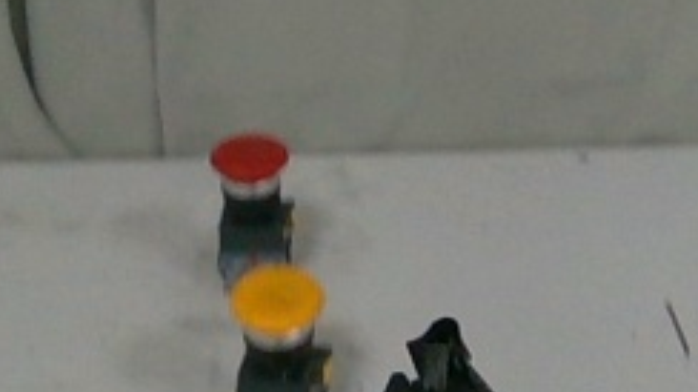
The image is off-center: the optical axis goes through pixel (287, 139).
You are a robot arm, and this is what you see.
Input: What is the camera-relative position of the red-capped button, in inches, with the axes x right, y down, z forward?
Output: (-0.7, 0.4, 21.7)
